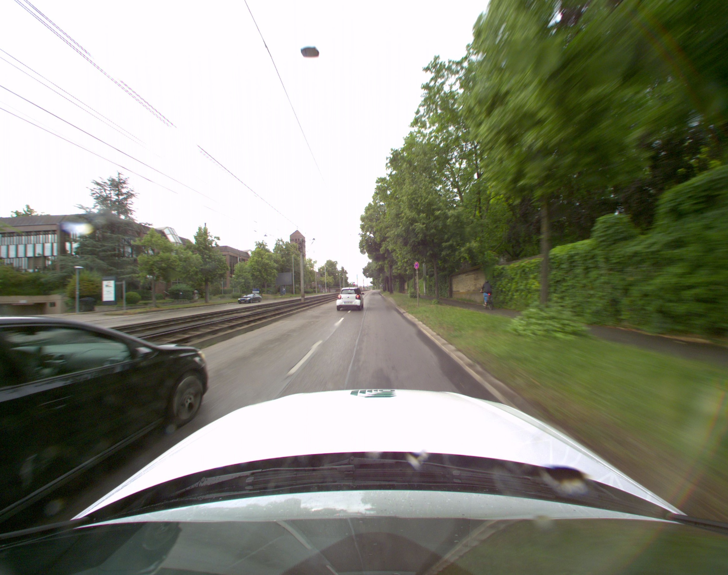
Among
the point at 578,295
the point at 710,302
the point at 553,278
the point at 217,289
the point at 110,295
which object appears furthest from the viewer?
the point at 217,289

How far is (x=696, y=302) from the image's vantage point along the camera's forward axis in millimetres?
5793

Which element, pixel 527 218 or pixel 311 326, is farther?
pixel 527 218

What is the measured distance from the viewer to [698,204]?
21.1 feet

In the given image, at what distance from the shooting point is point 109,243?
31.6 meters

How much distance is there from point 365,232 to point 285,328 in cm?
2593

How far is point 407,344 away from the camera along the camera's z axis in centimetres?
721

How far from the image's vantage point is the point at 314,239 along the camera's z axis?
31680 millimetres

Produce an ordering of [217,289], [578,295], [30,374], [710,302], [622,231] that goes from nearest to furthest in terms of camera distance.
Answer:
[30,374], [710,302], [622,231], [578,295], [217,289]

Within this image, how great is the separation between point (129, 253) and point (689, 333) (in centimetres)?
4742

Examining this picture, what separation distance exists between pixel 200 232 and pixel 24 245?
974 inches

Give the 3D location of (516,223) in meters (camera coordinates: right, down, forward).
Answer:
(9.68, -4.00, 17.82)

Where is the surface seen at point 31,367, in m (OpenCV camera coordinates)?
(-2.32, 0.55, 1.87)

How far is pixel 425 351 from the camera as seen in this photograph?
638 cm

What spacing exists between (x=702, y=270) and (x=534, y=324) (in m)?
3.33

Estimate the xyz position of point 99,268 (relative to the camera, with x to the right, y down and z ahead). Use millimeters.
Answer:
(-29791, -1920, 30044)

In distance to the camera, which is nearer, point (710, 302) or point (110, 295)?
point (710, 302)

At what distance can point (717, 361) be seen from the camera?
448 centimetres

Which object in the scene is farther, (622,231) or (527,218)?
(527,218)

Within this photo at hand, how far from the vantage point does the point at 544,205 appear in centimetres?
692

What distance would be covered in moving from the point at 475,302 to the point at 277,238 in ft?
209

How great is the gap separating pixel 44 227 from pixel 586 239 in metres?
55.3

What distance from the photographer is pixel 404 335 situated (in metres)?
8.55
